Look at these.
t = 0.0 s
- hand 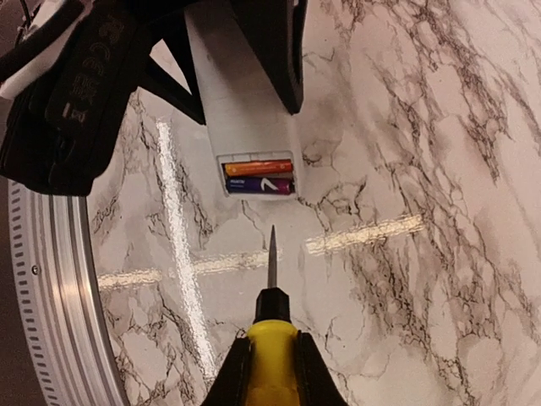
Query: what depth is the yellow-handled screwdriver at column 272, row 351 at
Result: The yellow-handled screwdriver at column 272, row 351 sits 82 mm from the camera.
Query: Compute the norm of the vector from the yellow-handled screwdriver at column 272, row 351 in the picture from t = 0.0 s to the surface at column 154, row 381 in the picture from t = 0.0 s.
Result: The real-world distance between the yellow-handled screwdriver at column 272, row 351 in the picture from t = 0.0 s and the surface at column 154, row 381 in the picture from t = 0.0 s is approximately 206 mm.
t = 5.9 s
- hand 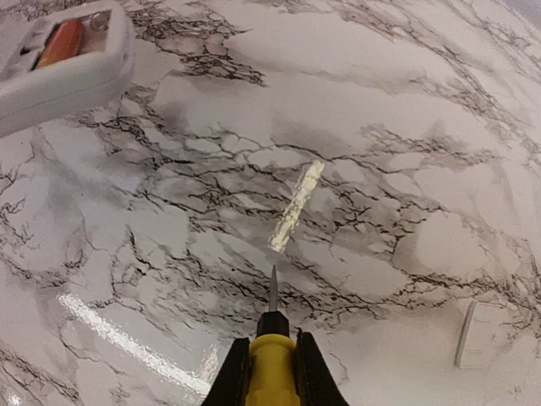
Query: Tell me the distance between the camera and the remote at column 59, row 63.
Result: In camera coordinates, the remote at column 59, row 63 has a depth of 50 mm.
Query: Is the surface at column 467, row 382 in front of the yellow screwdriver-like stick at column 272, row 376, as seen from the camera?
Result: No
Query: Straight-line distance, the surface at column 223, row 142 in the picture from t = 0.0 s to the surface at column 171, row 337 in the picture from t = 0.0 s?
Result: Measured point to point, the surface at column 223, row 142 in the picture from t = 0.0 s and the surface at column 171, row 337 in the picture from t = 0.0 s are 169 mm apart.
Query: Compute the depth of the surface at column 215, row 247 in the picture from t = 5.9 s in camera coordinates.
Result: The estimated depth of the surface at column 215, row 247 in the picture from t = 5.9 s from the camera is 171 mm.
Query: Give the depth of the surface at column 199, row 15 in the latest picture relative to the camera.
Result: The surface at column 199, row 15 in the latest picture is at a depth of 210 mm.
